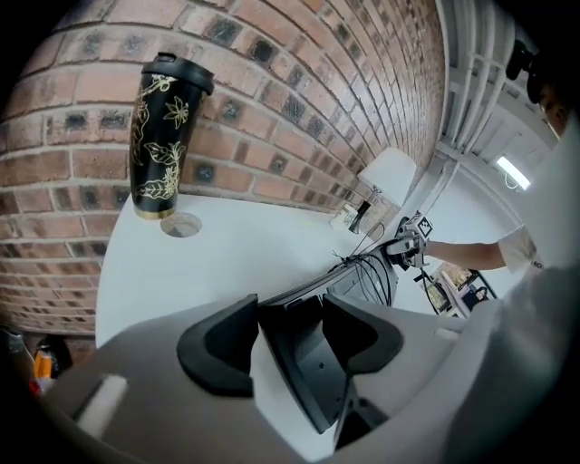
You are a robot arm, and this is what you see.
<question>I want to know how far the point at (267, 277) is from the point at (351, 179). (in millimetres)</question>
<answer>It comes to 538 mm.</answer>
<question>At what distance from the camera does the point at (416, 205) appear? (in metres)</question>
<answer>It's 2.26 m away.</answer>
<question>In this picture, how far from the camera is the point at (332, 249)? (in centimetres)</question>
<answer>Maybe 33 cm.</answer>
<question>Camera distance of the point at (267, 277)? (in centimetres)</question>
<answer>The camera is 18 cm from the point at (267, 277).</answer>
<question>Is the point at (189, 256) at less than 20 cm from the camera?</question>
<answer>Yes</answer>
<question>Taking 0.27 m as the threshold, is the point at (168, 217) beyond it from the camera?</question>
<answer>No</answer>
